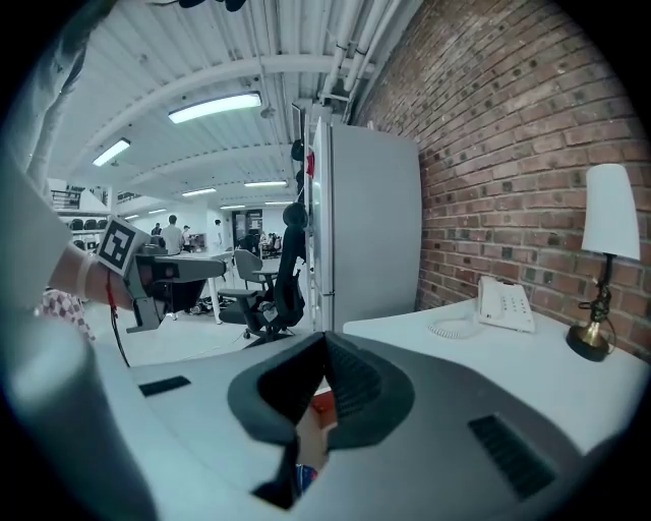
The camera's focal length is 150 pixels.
Input: Please tell me the depth of the spot at pixel (312, 262) as seen from the camera.
Output: 1.19m
Input: Please tell me the depth of the spot at pixel (403, 127) as seen from the camera.
Output: 0.80m
Input: Please tell me the depth of the spot at pixel (216, 214) as seen from the camera.
Output: 3.42m
Input: Please tell me the depth of the spot at pixel (360, 121) as seen from the camera.
Output: 1.45m
Input: Please tell me the depth of the spot at pixel (235, 336) as seen from the camera.
Output: 1.26m
Input: Please tell me the depth of the spot at pixel (320, 169) as seen from the camera.
Output: 0.62m
Input: depth from camera for the spot at pixel (253, 122)
Output: 1.85m
Input: How long would a straight line from the spot at pixel (360, 121) to the spot at pixel (403, 127) be?
Output: 0.99m
